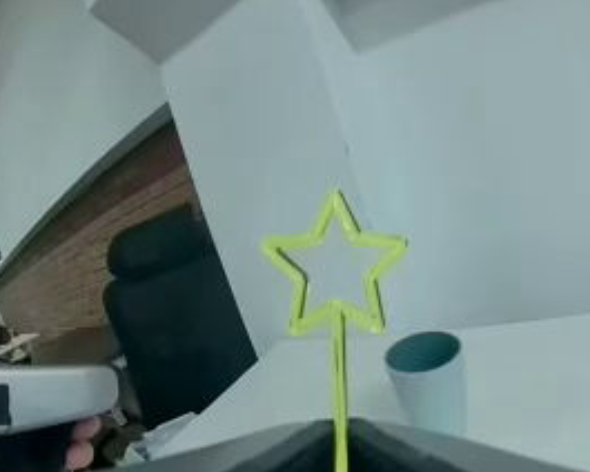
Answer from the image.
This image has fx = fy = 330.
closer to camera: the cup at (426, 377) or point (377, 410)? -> The cup at (426, 377)
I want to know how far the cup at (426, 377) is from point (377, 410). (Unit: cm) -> 17.4 centimeters
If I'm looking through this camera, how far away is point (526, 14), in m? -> 0.476 meters
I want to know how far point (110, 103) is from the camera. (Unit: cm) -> 100.3 centimeters
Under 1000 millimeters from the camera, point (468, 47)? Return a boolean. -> True
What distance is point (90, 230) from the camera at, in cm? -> 158.4 centimeters
